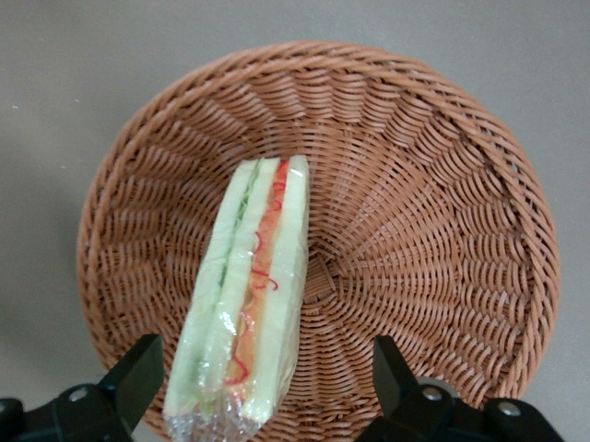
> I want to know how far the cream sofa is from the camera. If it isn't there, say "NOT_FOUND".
NOT_FOUND
> Point to the basket. If it isn't there, say "NOT_FOUND".
(433, 231)
> Point to the sandwich. If it isn't there, say "NOT_FOUND".
(253, 284)
